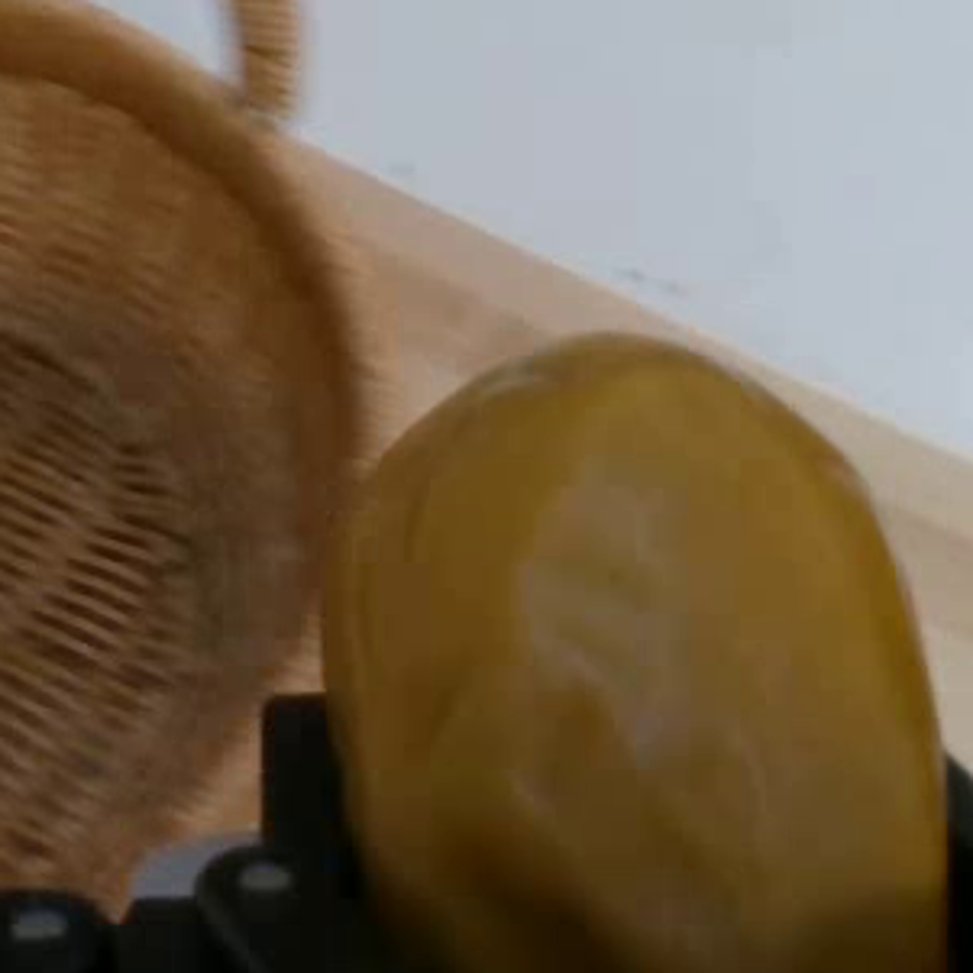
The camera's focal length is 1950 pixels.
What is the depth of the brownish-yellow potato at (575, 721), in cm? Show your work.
True size ≈ 4.7 cm
Endpoints: (329, 730), (934, 709)
Apparent size = √((934 - 329)² + (730 - 709)²) = 605 px
Depth = focal length · true size / apparent size = 1950 · 4.7 / 605 = 15.1 cm
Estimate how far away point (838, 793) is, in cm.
14.5
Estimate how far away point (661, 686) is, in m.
0.146
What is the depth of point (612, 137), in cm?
53.4
